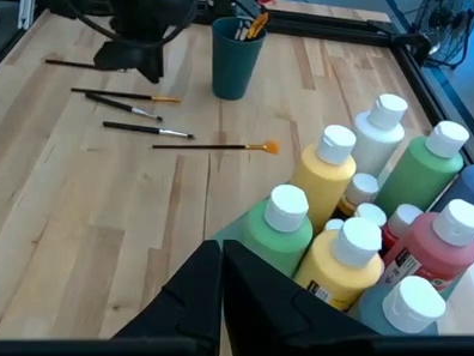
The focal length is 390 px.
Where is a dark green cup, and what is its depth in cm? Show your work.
Pixel: (235, 53)
Edges: (238, 18), (238, 98)
Apparent span = 98 - 18 = 80 px
Physical span ≈ 12.0 cm
Distance = focal length × physical span / apparent span = 390 × 12.0 / 80 = 58.5 cm
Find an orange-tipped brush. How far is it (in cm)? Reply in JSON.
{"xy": [269, 146], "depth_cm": 55.8}
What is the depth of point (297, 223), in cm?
26.8
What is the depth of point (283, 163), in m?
0.536
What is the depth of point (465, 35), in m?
2.433
